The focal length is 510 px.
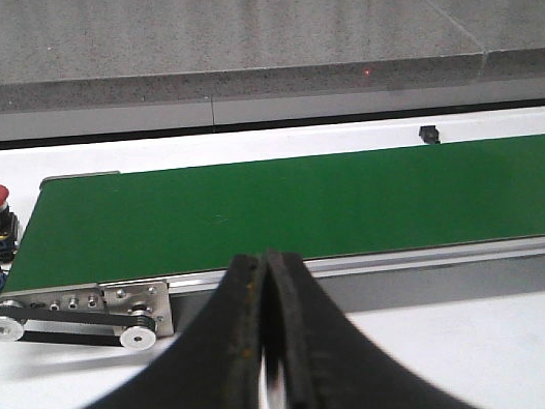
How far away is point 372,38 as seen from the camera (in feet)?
2.346

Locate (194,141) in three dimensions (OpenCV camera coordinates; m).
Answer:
(-0.107, -0.087, 0.691)

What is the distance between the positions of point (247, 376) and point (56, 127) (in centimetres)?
68.2

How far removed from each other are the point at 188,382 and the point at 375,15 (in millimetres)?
815

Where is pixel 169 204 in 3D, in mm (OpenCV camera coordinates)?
(-98, 0, 478)

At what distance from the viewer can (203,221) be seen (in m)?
0.459

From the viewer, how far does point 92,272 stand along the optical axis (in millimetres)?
412

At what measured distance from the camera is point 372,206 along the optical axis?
469mm

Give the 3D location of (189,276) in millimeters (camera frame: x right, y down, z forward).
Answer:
(-67, 58, 413)

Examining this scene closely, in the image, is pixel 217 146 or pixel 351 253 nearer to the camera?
pixel 351 253

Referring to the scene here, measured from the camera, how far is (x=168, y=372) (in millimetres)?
71

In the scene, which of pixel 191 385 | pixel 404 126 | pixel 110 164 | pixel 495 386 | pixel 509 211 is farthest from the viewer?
pixel 404 126

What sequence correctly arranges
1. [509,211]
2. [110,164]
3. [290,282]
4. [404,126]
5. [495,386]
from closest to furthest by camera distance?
[290,282]
[495,386]
[509,211]
[110,164]
[404,126]

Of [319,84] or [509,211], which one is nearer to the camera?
[509,211]

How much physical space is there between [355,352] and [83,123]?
0.671m

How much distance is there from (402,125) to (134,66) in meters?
0.375

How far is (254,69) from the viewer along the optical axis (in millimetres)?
649

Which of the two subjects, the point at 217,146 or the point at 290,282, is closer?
the point at 290,282

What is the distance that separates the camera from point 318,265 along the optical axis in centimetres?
42.2

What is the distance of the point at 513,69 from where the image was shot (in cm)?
69.3

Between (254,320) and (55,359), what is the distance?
40.2 cm

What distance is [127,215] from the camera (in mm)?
465

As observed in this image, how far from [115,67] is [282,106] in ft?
0.752
